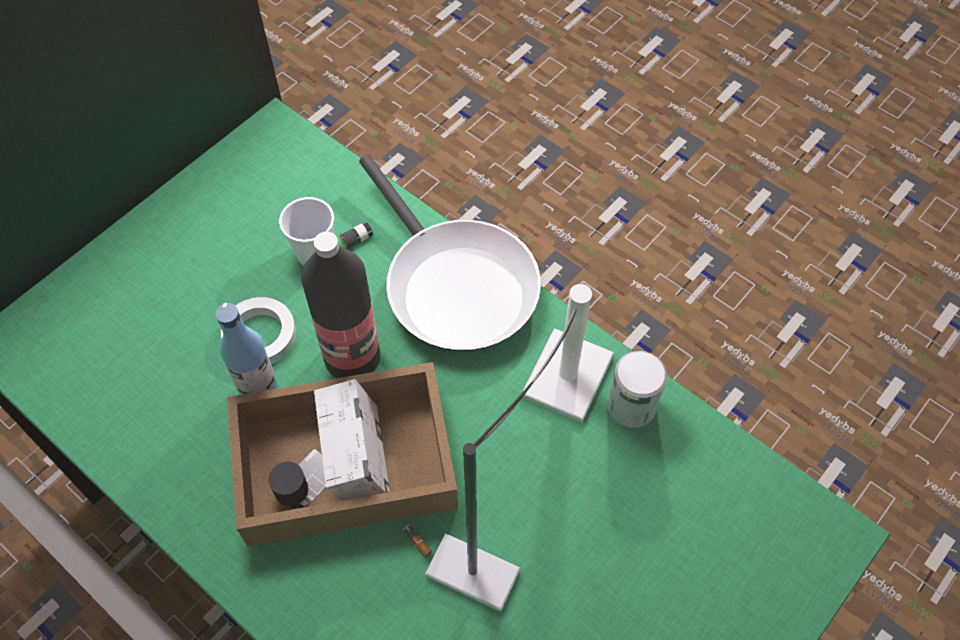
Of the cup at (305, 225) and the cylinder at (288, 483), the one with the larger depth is the cup.
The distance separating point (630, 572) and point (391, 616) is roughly 33 centimeters.
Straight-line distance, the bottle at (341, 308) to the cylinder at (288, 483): 26 centimeters.
